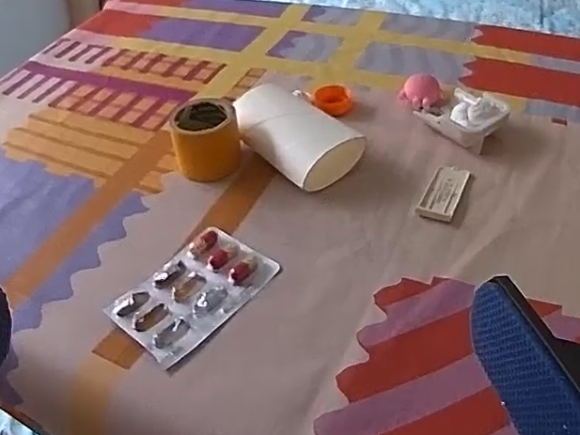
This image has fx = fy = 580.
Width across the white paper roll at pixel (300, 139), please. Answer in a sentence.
The width across the white paper roll at pixel (300, 139) works out to 5.2 centimetres.
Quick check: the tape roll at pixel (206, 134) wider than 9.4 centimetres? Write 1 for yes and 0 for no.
0
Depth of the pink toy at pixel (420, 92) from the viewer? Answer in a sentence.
The range from the camera to the pink toy at pixel (420, 92) is 44.3 centimetres.
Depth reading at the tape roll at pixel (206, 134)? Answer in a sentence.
The tape roll at pixel (206, 134) is at a depth of 38.6 centimetres.
